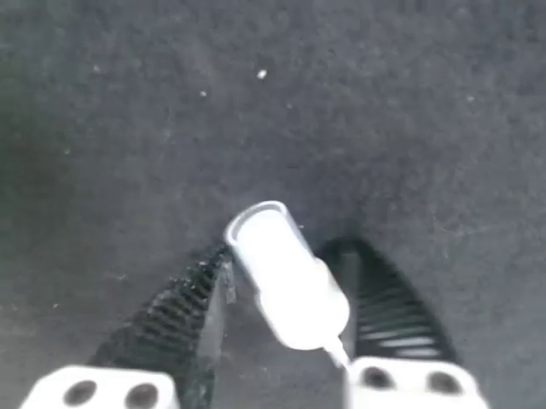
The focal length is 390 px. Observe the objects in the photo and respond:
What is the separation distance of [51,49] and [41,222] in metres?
0.05

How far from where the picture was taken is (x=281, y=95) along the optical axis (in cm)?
9.3

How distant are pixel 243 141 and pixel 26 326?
97 mm

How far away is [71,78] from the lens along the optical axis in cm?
8.5

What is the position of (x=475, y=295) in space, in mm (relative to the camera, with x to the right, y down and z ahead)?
(79, 36, 148)

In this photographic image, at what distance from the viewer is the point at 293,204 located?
0.368ft

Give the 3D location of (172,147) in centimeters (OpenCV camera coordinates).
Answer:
(-2.4, -1.3, 9.7)

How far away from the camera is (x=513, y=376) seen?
188 millimetres

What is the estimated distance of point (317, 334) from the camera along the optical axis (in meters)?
0.11

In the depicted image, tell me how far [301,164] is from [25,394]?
13.9 cm

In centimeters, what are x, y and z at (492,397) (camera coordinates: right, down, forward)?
(11.5, 10.1, 19.8)

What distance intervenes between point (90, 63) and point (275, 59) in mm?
40

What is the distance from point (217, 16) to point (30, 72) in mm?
42

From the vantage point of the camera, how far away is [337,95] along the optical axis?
3.72 inches

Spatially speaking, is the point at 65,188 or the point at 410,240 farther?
the point at 410,240

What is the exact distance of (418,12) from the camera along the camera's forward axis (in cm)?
8.6

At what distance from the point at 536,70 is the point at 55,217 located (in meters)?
0.13

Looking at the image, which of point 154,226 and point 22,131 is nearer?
point 22,131

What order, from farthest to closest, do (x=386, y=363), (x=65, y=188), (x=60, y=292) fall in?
(x=60, y=292), (x=65, y=188), (x=386, y=363)

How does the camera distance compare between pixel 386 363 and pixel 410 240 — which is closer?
pixel 386 363

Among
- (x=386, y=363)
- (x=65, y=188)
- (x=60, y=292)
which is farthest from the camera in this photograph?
(x=60, y=292)

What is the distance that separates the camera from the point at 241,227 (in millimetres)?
110

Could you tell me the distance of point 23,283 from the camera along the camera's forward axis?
116mm
